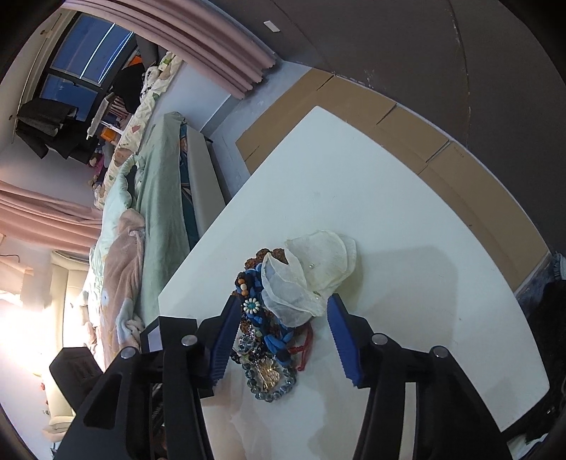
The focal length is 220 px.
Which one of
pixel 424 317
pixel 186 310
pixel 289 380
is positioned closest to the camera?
pixel 424 317

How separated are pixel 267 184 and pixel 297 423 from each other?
26.1cm

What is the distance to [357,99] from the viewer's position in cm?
73.8

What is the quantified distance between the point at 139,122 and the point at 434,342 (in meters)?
1.870

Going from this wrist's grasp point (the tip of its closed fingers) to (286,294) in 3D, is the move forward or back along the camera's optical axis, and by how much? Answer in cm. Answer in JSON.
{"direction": "forward", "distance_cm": 3.4}

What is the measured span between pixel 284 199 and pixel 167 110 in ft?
5.316

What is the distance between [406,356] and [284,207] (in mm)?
187

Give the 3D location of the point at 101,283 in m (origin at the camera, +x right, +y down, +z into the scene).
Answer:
(-1.027, 0.235, 0.901)

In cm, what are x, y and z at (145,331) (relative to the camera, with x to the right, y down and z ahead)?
(-22.9, 14.7, 28.8)

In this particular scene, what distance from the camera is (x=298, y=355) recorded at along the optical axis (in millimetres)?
176

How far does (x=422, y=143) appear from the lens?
544 millimetres

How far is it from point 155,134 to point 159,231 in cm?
91.0

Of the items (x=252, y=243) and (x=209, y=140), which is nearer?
(x=252, y=243)

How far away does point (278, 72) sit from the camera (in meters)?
1.206

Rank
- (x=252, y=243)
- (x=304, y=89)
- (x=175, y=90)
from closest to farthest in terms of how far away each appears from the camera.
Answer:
(x=252, y=243)
(x=304, y=89)
(x=175, y=90)

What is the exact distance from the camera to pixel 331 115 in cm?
20.9

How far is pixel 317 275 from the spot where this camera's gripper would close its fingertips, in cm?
3.8

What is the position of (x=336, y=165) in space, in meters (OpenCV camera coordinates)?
(0.052, -0.074, 0.194)

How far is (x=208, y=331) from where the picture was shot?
84 millimetres

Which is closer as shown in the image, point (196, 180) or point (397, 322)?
point (397, 322)

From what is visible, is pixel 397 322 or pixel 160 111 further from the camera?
pixel 160 111

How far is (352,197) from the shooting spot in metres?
0.178

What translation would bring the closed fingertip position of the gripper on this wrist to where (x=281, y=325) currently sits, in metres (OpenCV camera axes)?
(-0.002, 0.029, 0.035)

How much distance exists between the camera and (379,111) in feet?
2.182

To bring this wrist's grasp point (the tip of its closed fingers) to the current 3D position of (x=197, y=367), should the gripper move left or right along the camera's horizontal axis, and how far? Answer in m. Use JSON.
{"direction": "left", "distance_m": 0.032}

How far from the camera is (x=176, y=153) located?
0.903 m

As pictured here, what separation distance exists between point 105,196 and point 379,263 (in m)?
2.186
